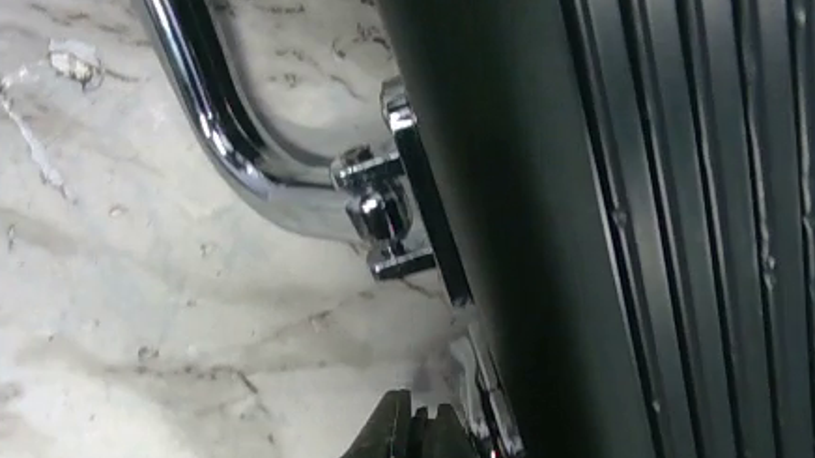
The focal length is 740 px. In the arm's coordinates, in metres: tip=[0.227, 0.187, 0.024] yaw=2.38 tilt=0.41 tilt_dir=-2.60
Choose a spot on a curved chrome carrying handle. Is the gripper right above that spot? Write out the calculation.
Curved chrome carrying handle: at (283, 180)
Where the gripper would land: (423, 391)
Error right in the image ≈ -0.022 m
Error up in the image ≈ 0.052 m
Image right, in the arm's axes = (cos(yaw), sin(yaw)) = (cos(2.38), sin(2.38)) = (-0.724, 0.690)
Image up, in the arm's axes = (-sin(yaw), cos(yaw)) = (-0.690, -0.724)
Move = error right × image right + error up × image up = -0.022 × (-0.724, 0.690) + 0.052 × (-0.690, -0.724) = (-0.020, -0.053) m
New position = tip + move = (0.227, 0.187) + (-0.020, -0.053) = (0.207, 0.134) m
Distance to move = √((-0.020)² + (-0.053)²) = 0.057 m
Lined up (within 0.02 m)? 0.057 ≥ 0.02, so no
